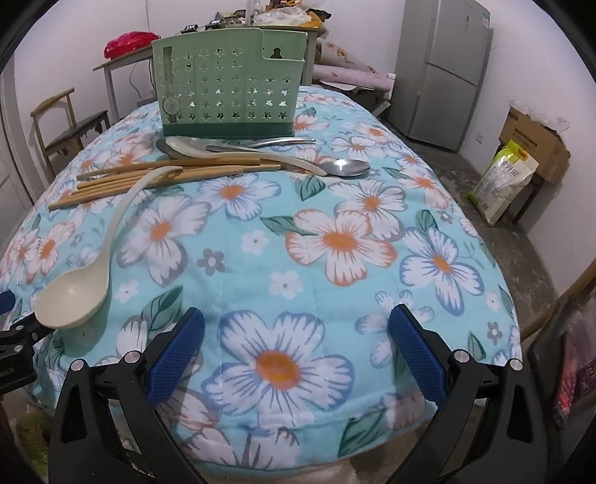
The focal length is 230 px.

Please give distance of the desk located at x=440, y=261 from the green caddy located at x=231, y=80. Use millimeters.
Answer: 265
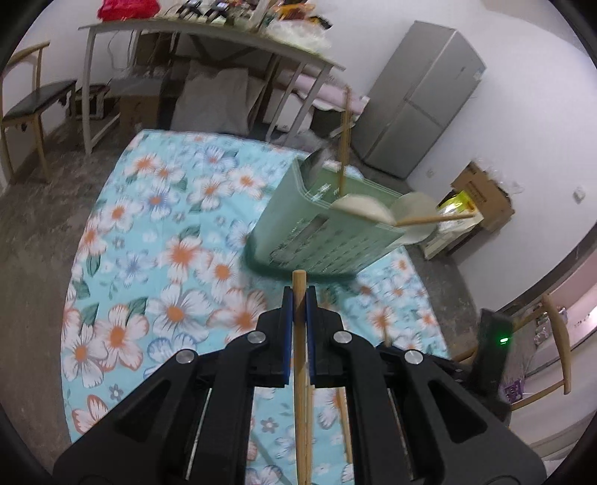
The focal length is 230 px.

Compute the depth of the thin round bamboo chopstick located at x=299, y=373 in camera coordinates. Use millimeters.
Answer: 101
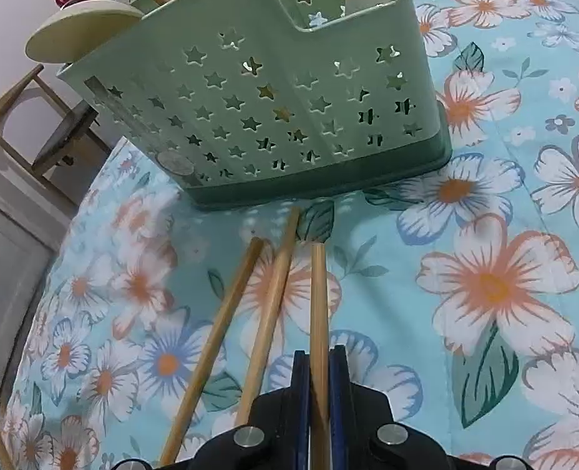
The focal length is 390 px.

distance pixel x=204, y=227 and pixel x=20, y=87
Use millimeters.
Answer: 1635
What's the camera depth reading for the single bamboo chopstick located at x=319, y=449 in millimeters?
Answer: 104
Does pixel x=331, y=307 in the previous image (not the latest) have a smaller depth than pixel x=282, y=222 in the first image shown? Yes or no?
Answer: No
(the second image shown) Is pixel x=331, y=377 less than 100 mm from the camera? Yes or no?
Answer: Yes
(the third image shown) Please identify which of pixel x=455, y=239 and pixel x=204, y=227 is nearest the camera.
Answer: pixel x=455, y=239
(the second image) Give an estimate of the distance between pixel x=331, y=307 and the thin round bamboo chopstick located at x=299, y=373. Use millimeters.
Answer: 203
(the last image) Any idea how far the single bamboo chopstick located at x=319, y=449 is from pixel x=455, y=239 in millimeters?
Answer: 109
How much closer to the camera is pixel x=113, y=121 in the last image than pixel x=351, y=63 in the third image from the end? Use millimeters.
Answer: 1327
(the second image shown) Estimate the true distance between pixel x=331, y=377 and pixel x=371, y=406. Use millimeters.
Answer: 20
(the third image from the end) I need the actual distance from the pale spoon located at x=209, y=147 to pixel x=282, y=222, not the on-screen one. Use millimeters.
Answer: 124
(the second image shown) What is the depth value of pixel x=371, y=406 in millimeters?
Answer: 46
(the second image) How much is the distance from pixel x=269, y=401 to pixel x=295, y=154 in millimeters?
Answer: 454
